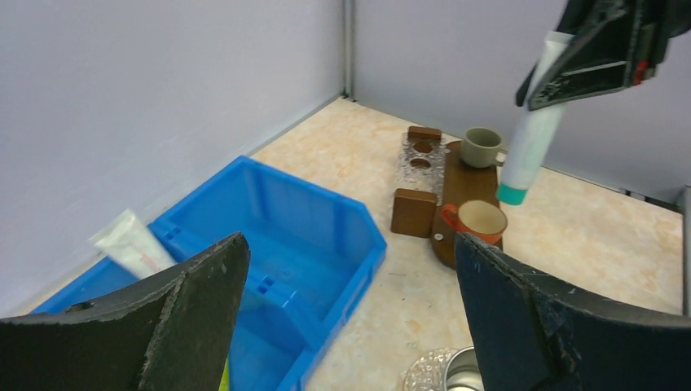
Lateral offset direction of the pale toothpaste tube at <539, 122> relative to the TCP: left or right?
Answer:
right
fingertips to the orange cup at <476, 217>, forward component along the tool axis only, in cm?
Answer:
19.3
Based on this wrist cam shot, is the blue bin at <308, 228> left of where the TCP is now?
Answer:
yes
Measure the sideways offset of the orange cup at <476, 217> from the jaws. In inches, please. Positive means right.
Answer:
6.4
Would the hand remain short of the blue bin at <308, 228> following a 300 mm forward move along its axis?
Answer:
no
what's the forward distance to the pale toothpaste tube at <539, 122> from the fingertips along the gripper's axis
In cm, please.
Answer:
17.0
